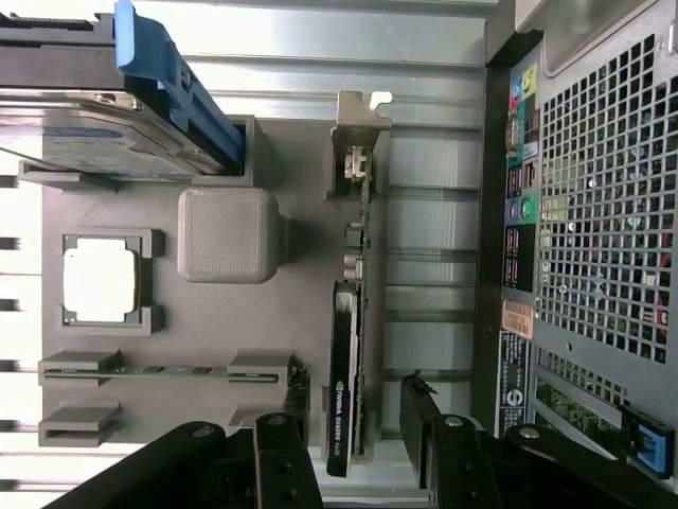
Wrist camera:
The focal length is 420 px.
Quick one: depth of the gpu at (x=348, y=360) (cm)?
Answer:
19.4 cm
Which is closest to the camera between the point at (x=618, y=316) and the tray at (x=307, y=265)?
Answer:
the point at (x=618, y=316)
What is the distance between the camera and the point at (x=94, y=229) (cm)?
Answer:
25.0 cm
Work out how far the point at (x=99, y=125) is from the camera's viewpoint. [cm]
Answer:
13.8 cm
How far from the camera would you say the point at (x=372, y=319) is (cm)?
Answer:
26.9 cm
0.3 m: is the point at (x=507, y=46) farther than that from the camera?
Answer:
no
